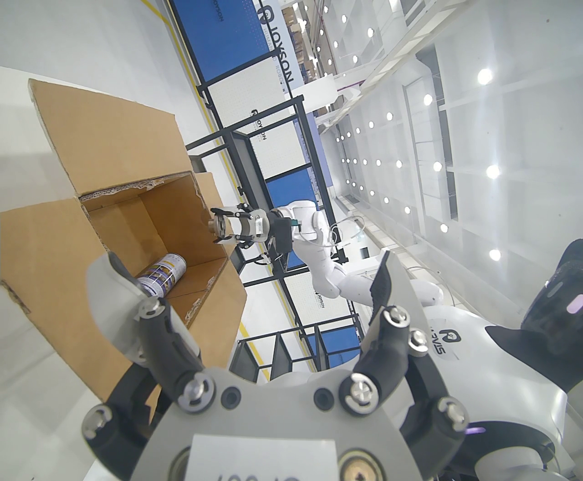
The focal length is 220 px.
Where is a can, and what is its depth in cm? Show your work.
Position in the image: (162, 274)
Edge pixels: (154, 263), (174, 284)
Size in the image = √((174 − 154)² + (284 − 263)²) = 29 px
Physical size ≈ 6.2 cm
Depth = focal length × physical size / size in the image = 220 × 6.2 / 29 = 47.0 cm
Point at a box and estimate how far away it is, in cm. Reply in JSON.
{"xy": [140, 202], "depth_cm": 52.2}
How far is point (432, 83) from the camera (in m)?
3.88
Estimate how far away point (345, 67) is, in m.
4.89
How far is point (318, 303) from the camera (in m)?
3.55
